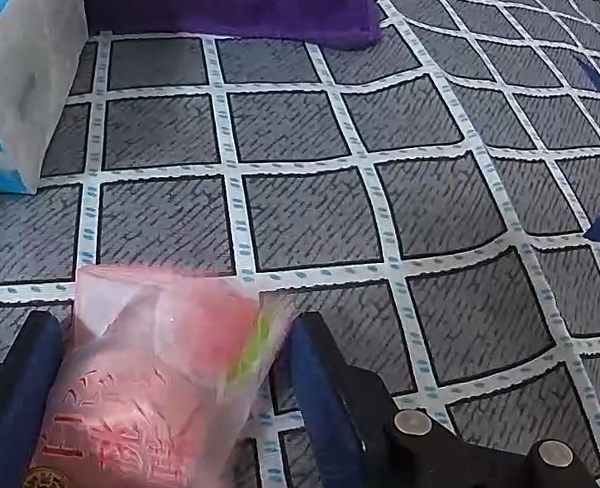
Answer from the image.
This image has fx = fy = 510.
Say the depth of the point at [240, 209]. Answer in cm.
Approx. 14.6 cm.
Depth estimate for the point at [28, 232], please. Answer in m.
Approx. 0.128 m.
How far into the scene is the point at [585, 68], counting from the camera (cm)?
Approx. 23.2 cm.
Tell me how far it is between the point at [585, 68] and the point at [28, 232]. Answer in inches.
Approx. 10.6 in.
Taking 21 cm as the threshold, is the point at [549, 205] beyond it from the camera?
Nope.
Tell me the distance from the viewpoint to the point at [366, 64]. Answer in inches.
Approx. 7.7 in.
